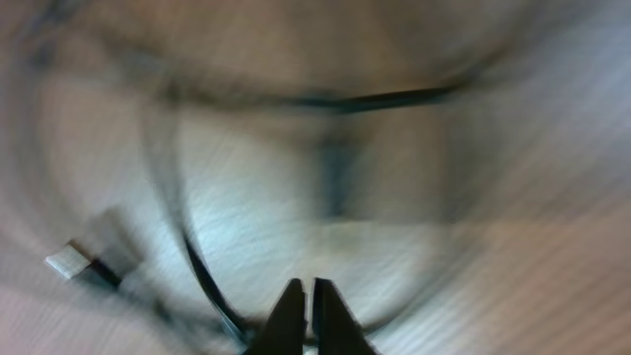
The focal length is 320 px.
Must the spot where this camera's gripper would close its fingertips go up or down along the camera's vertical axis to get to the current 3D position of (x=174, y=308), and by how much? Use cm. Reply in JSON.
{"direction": "down", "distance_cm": 2.8}

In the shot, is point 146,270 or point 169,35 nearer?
point 169,35

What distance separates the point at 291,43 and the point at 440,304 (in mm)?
109

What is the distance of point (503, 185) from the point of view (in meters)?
0.102

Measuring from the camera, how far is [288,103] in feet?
0.348

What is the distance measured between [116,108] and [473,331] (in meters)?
0.162

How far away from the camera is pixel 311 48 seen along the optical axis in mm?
98

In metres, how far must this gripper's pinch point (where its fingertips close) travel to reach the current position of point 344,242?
0.030

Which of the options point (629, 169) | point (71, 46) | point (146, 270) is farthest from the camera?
point (146, 270)

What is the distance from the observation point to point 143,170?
127mm

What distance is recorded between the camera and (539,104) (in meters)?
0.092

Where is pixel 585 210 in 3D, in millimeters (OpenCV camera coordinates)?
(86, 11, 100)

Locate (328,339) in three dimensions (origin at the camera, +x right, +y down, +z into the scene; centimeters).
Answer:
(0.3, 3.1, 6.0)

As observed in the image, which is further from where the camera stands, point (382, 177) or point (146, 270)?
point (146, 270)

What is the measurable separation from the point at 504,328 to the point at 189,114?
0.142m

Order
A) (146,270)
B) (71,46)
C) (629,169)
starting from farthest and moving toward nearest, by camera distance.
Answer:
(146,270) > (71,46) > (629,169)

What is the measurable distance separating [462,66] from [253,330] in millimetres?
136

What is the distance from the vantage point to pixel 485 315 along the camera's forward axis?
120mm

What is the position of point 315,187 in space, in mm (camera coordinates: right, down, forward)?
(1, 4, 115)

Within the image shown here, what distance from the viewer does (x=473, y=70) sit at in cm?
9.2

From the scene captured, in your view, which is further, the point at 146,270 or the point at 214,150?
the point at 146,270

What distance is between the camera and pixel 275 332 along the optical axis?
0.204 feet

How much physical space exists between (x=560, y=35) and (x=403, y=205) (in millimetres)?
65

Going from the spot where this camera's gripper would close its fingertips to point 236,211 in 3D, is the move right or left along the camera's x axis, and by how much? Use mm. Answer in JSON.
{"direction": "left", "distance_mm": 30}

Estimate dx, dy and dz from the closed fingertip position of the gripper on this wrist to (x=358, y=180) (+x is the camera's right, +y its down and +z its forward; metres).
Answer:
(0.016, -0.033, 0.016)

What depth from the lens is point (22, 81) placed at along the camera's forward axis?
0.124 metres

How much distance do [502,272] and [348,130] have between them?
0.245 feet
